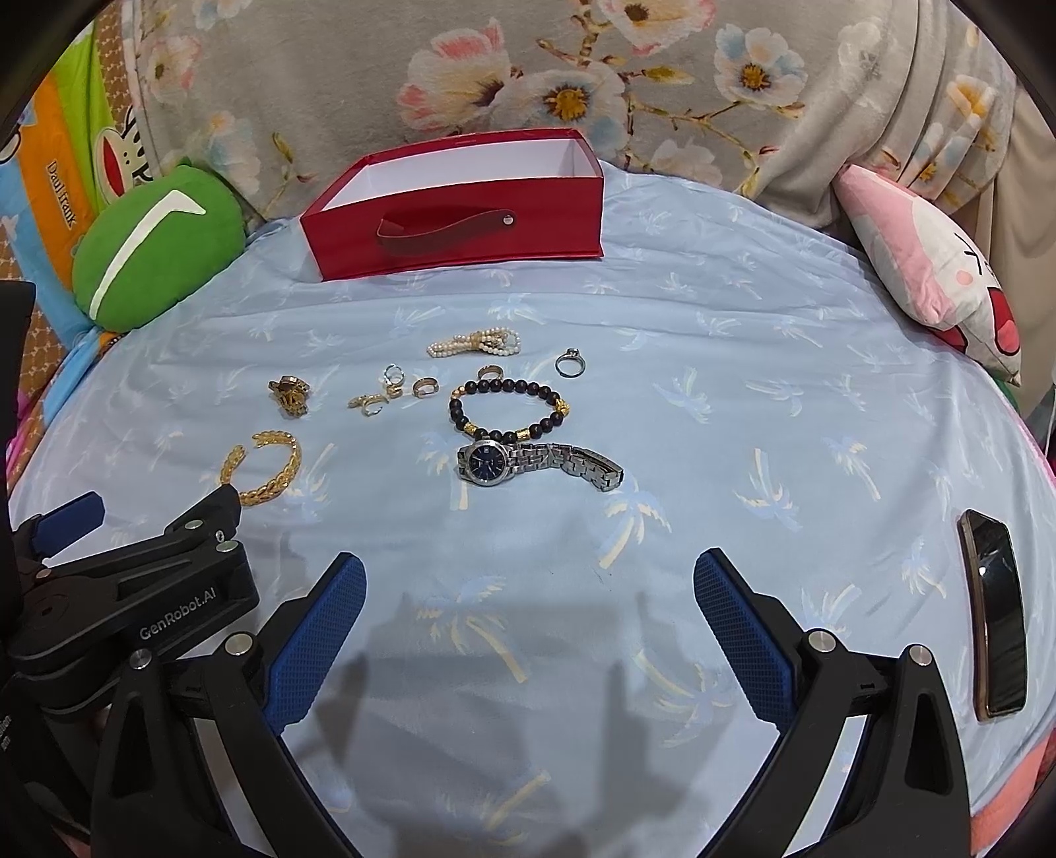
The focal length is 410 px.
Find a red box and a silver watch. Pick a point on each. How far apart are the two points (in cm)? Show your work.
Red box: at (496, 195), depth ~ 34.5 cm
Silver watch: at (486, 462), depth ~ 21.5 cm
Gap in the image plane ~ 25.2 cm
Depth gap = 34.5 - 21.5 = 13.0 cm
Distance = sqrt(gap in the image plane**2 + depth gap**2) = sqrt(25.2**2 + 13.0**2) = 28.4 cm
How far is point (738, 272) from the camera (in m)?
0.41
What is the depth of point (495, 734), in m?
0.13
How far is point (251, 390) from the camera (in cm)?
28.0
